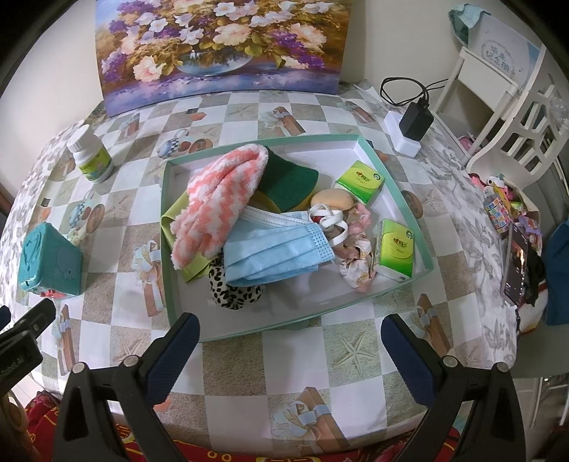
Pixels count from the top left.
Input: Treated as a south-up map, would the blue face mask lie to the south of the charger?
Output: No
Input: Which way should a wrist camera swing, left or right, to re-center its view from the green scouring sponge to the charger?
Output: Right
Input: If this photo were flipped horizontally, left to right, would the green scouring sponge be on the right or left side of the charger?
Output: Right
